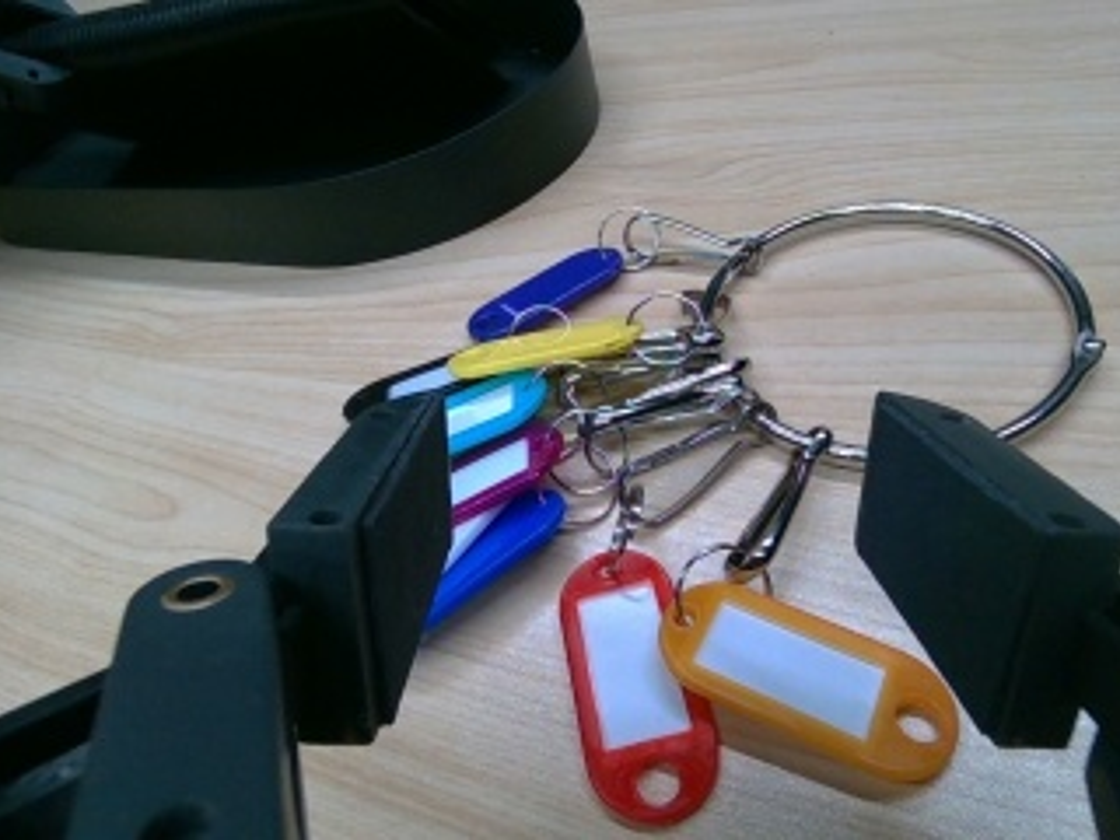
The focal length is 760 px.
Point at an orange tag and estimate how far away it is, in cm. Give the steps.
Location: (782, 666)
Edge pixels: (662, 621), (953, 740)
Span in pixels = √((953 − 662)² + (740 − 621)²) = 314 px
Actual span ≈ 4.7 cm
Depth = focal length × actual span ÷ span in pixels = 760 × 4.7 ÷ 314 = 11.4 cm
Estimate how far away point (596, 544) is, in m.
0.153
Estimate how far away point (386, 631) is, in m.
0.074
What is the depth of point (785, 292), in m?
0.192
